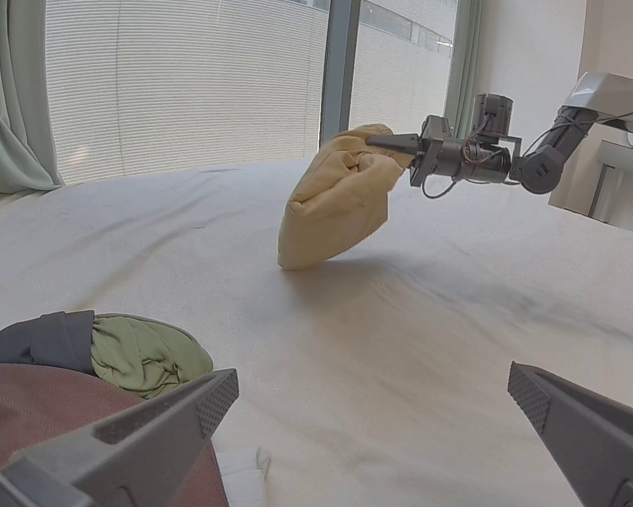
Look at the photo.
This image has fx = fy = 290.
> Taking 70 centimetres as the threshold, is the point at (466, 369) beyond it from the camera? True or false?
False
> Taking 70 centimetres as the threshold, is the point at (579, 125) beyond it from the camera? True or false?
False
> Taking 20 centimetres as the threshold, is the point at (236, 328) beyond it from the camera? True or false?
True
